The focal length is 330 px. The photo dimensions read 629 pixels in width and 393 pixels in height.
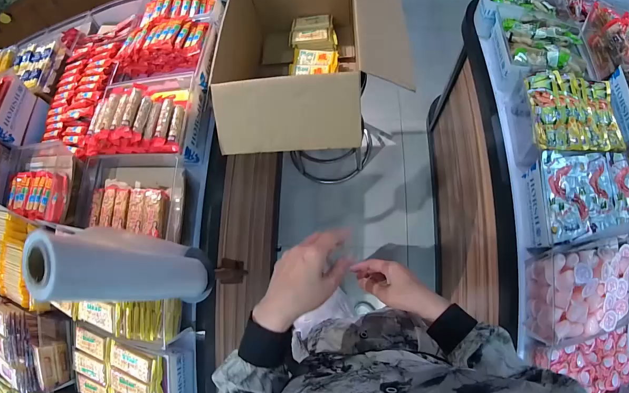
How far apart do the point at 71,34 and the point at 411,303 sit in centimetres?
131.2

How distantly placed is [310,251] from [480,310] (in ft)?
2.28

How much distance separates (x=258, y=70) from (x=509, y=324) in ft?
3.14

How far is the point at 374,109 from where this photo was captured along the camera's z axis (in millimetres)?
1487

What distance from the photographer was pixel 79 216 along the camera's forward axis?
66.8 cm

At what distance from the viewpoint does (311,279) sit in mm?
344

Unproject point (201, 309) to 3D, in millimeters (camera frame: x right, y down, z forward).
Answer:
(-262, 268, 692)

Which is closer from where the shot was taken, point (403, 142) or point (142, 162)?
point (142, 162)

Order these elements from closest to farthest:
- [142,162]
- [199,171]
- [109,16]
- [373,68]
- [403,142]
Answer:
[373,68] < [142,162] < [199,171] < [109,16] < [403,142]

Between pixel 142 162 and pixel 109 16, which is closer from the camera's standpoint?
pixel 142 162

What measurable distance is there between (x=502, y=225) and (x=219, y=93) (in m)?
0.70

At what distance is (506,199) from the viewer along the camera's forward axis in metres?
0.67

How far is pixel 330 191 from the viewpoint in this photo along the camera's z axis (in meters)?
1.46

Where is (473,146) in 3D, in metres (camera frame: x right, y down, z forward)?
(0.474, -0.139, 0.880)

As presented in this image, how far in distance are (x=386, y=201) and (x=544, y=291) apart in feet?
2.95

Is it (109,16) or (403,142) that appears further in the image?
(403,142)

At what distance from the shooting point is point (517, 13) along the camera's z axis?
65.3cm

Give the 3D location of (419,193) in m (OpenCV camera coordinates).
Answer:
(0.461, -0.006, 1.392)

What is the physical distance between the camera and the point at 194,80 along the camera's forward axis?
2.271 ft

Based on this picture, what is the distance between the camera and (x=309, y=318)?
0.67 metres

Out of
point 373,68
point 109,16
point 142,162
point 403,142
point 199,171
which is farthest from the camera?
point 403,142

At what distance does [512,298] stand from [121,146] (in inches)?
37.67

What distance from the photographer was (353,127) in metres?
0.61
